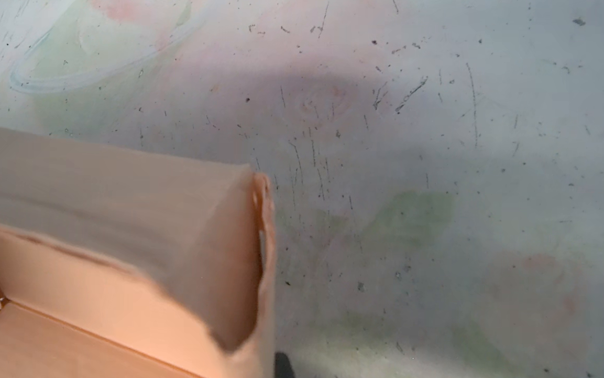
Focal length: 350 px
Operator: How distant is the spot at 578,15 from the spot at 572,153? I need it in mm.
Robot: 79 mm
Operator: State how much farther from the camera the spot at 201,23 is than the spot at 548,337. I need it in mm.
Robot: 122 mm
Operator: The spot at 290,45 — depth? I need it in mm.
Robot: 264 mm
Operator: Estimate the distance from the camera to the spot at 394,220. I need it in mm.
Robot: 207 mm
